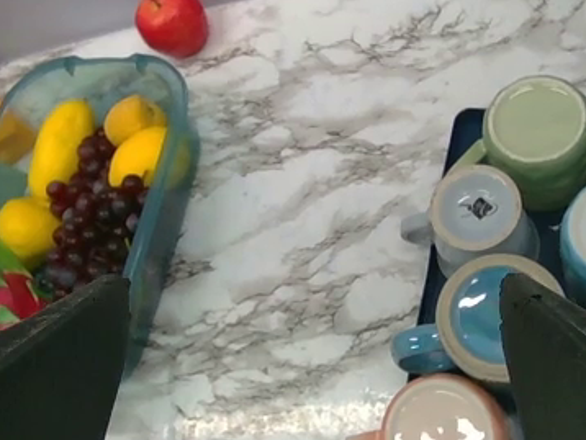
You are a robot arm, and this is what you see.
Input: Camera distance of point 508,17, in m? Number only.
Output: 0.610
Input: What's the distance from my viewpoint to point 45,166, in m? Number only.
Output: 0.714
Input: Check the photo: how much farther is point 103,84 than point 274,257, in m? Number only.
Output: 0.106
